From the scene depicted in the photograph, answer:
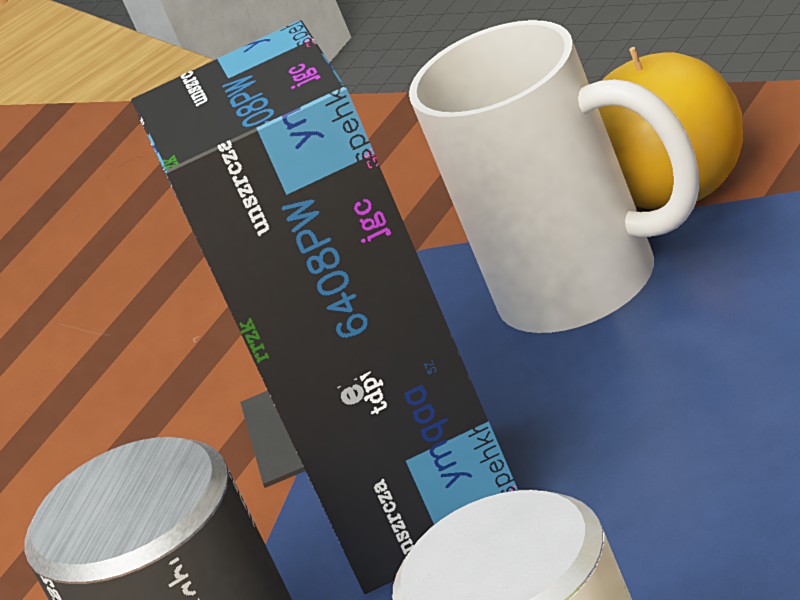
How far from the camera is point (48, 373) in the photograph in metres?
1.334

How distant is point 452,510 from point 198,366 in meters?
0.220

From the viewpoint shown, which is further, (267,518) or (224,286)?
(267,518)

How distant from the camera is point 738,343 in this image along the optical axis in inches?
45.70

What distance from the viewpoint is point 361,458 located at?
108.6 cm

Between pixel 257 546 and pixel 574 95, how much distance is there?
25.2cm

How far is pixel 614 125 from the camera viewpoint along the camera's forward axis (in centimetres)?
122.7

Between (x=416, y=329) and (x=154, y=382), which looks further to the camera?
(x=154, y=382)

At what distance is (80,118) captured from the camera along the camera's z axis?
1539mm

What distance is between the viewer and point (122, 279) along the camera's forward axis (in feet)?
4.532

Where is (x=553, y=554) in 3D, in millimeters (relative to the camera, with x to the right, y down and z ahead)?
(45, 74, 883)

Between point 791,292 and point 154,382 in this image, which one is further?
point 154,382

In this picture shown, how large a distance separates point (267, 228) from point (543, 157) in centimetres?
17.2

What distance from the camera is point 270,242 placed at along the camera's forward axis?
1.039 metres

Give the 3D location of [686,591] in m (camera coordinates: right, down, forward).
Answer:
(0.099, 0.101, 1.047)

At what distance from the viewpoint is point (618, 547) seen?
108.2 centimetres

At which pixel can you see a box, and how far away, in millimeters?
(326, 293), 1053 millimeters

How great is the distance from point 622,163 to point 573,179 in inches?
2.11
